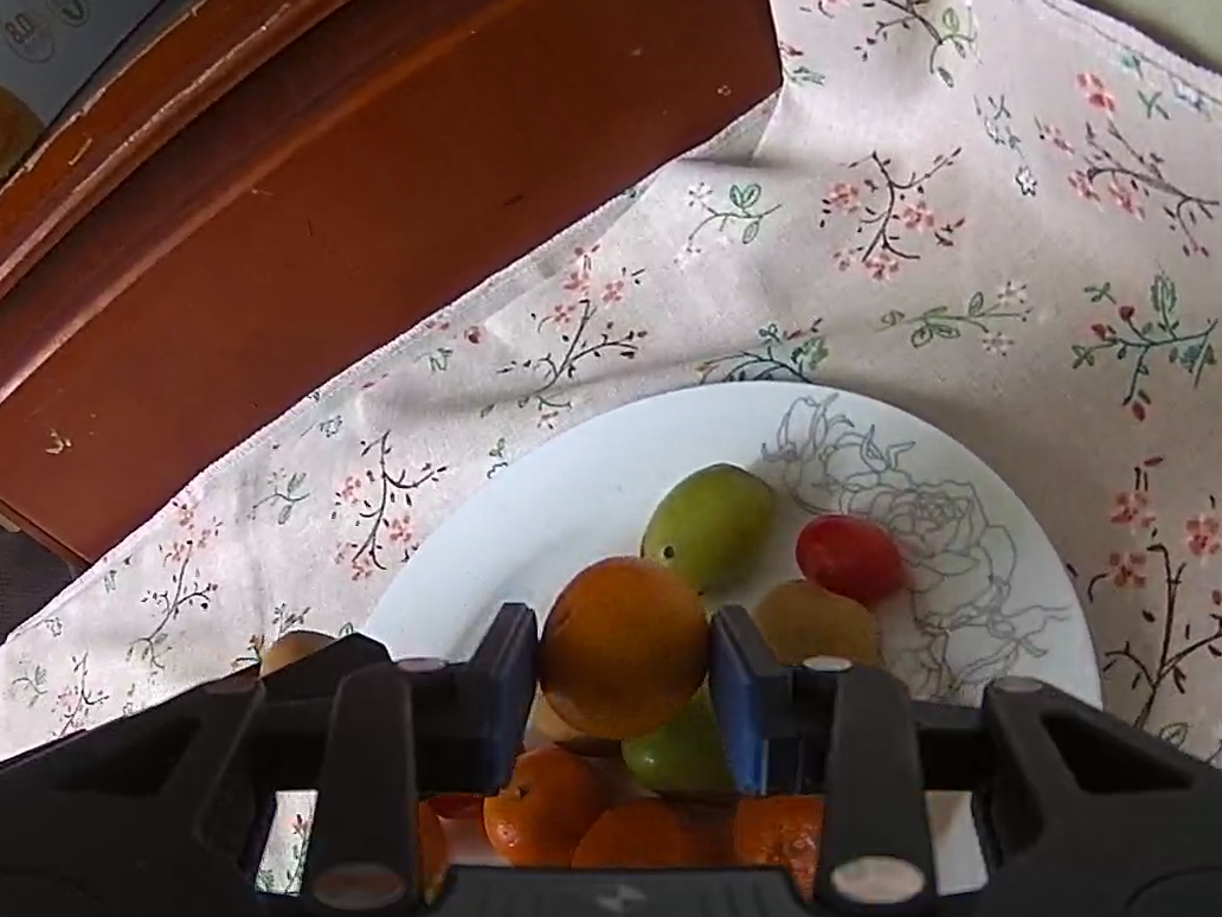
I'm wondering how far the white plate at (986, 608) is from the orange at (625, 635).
Estimated: 93 millimeters.
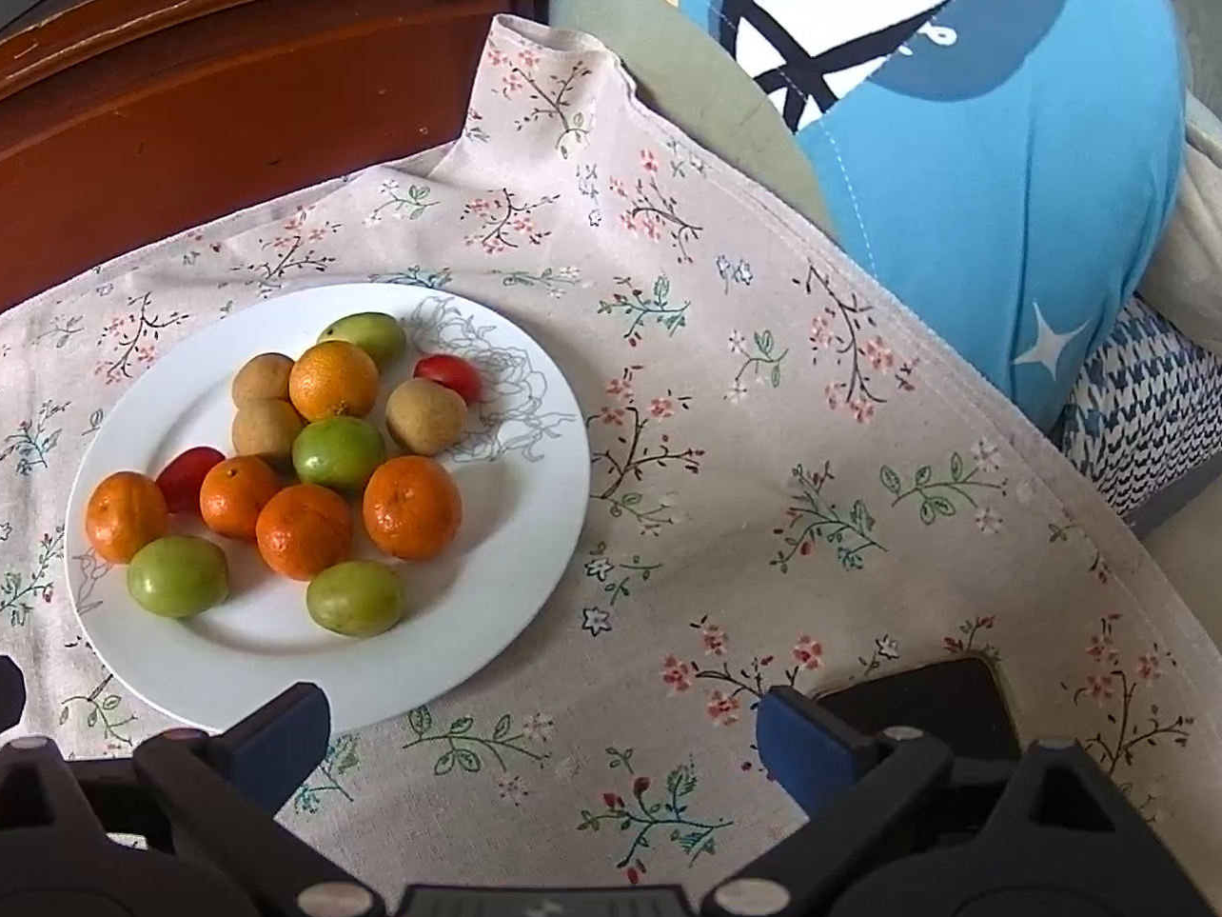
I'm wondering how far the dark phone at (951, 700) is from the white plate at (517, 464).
Estimated: 173 millimeters.
